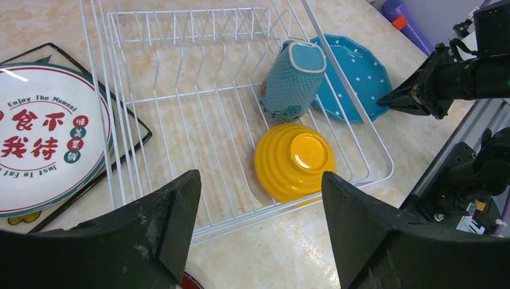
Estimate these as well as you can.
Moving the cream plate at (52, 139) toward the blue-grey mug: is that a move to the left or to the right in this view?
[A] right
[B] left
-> [A]
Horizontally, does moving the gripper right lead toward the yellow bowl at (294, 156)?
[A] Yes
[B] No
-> [A]
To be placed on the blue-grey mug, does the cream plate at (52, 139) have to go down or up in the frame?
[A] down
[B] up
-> [B]
